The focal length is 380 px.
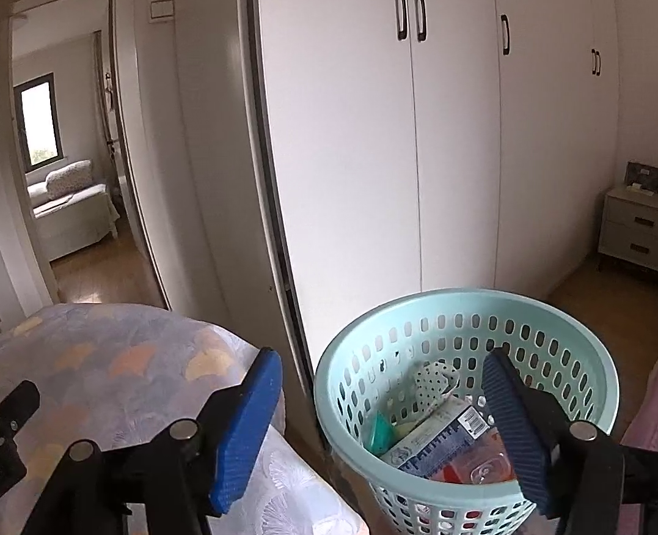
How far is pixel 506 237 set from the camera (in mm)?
1152

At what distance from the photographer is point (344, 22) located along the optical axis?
594 mm

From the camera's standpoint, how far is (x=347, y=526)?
28.5 cm

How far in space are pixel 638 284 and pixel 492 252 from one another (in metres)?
1.14

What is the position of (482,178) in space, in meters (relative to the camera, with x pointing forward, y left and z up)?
(0.981, -0.431, 0.253)

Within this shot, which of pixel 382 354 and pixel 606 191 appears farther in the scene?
pixel 606 191

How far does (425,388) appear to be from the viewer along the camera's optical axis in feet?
1.40

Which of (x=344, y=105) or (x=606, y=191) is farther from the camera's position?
(x=606, y=191)

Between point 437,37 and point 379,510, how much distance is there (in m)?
0.92

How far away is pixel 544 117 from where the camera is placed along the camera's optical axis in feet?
3.59

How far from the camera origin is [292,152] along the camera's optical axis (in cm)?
62.2

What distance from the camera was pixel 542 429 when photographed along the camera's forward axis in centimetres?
7.0

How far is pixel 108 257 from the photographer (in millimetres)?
3008

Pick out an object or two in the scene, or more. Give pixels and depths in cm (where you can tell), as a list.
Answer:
- blue-and-white carton (435, 442): 34.5 cm
- nightstand (646, 228): 138.7 cm
- red-and-clear wrapper (472, 472)
- green packet (380, 430): 39.5 cm
- pale green perforated basket (570, 332): 31.9 cm

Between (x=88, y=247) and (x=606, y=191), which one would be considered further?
(x=88, y=247)

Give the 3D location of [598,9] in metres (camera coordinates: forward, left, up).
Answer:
(1.167, -1.271, 1.303)

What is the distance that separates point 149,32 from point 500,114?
3.536 ft
